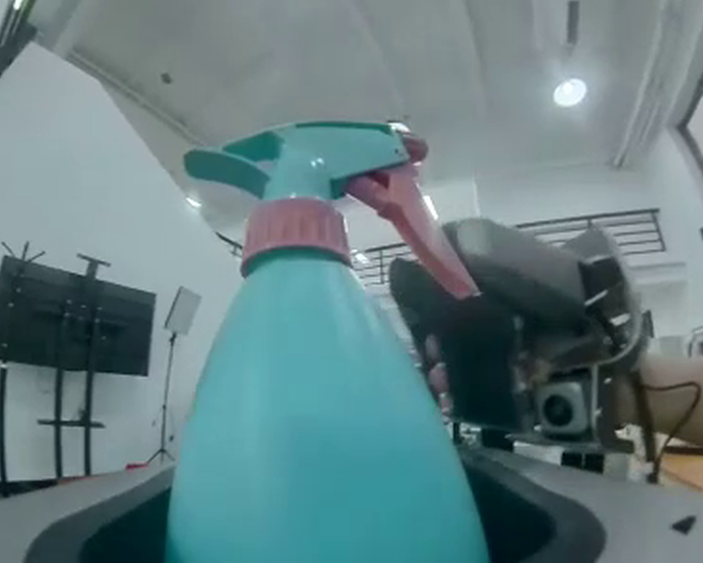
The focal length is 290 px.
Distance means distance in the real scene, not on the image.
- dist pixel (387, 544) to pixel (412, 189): 13.1cm
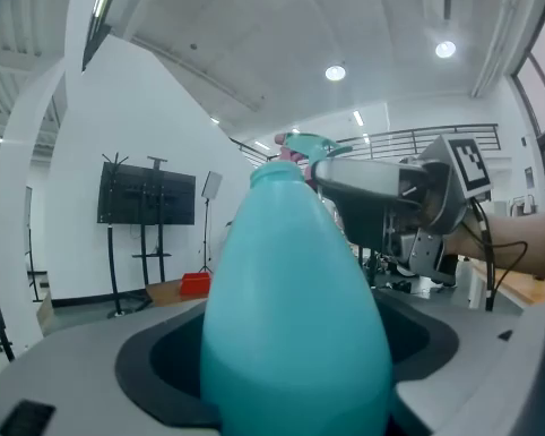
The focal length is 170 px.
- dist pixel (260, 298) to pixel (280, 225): 3.1cm
